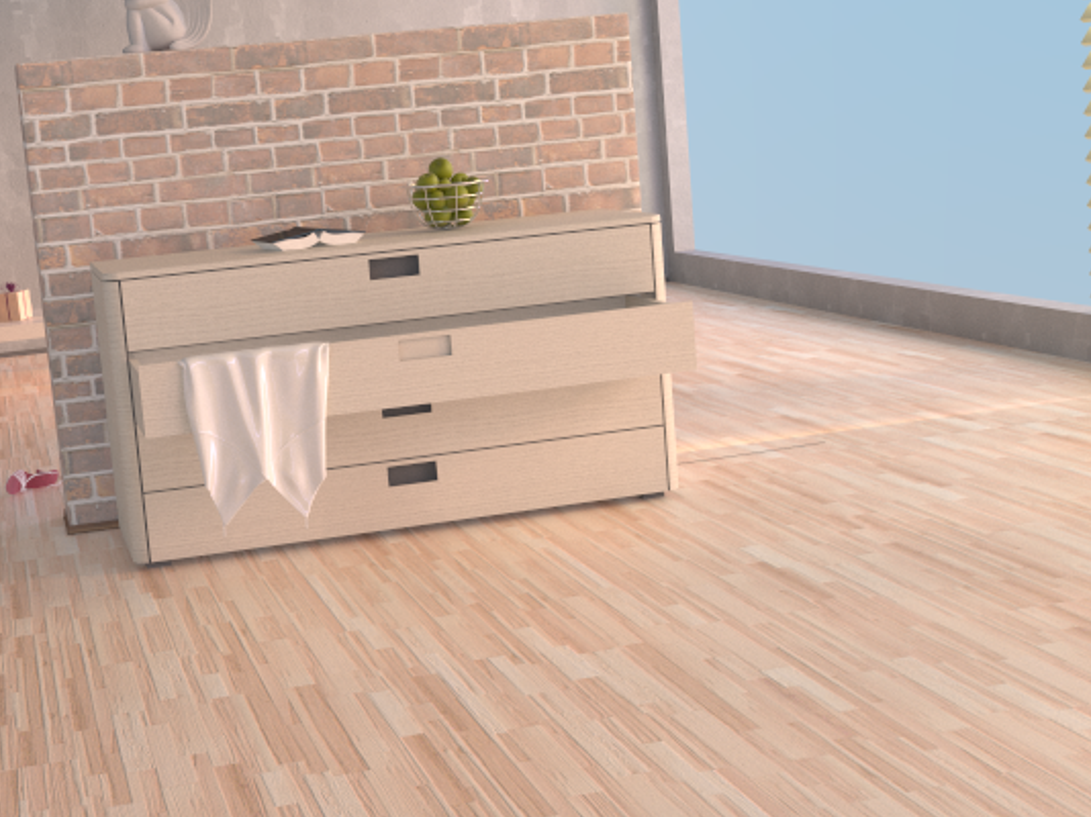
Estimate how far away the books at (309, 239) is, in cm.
384.9
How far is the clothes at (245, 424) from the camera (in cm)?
349.9
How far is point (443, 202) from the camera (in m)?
3.92
